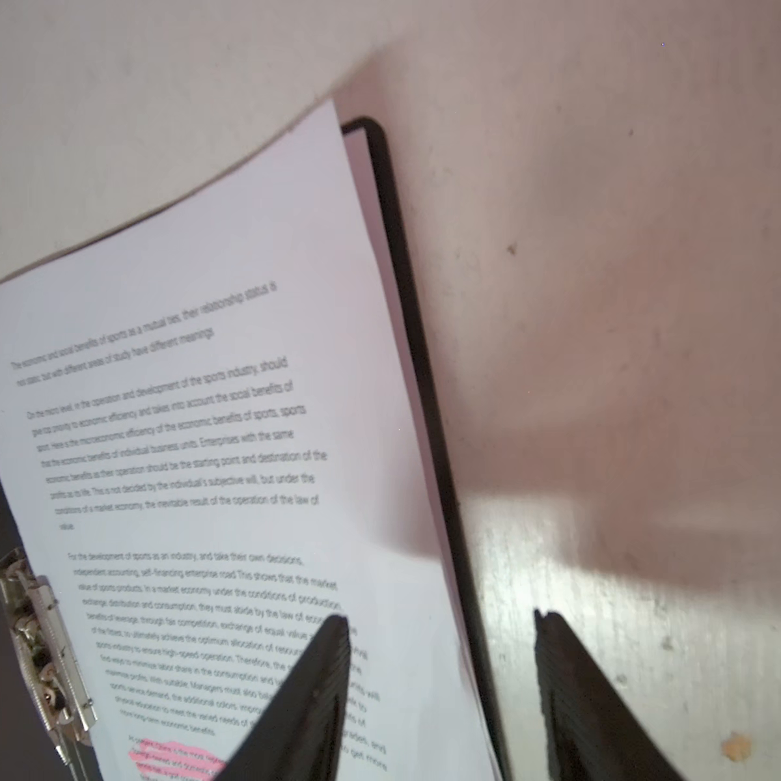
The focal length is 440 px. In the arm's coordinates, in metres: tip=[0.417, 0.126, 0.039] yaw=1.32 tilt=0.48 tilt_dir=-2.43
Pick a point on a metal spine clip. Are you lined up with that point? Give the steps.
Metal spine clip: at (37, 630)
Where the gripper would land: (465, 583)
Gap right in the image ~ -0.188 m
Gap up in the image ~ -0.063 m
Image right, in the arm's axes = (cos(yaw), sin(yaw)) = (cos(1.32), sin(1.32)) = (0.248, 0.969)
Image up, in the arm's axes = (-sin(yaw), cos(yaw)) = (-0.969, 0.248)
Move = gap right * image right + gap up * image up = -0.188 * (0.248, 0.969) + (-0.063) * (-0.969, 0.248) = (0.014, -0.198) m
Target = tip + move = (0.417, 0.126) + (0.014, -0.198) = (0.431, -0.072) m
Length of the move = sqrt(0.014**2 + (-0.198)**2) = 0.198 m
Lined up (within 0.02 m)? 0.198 >= 0.02, so no
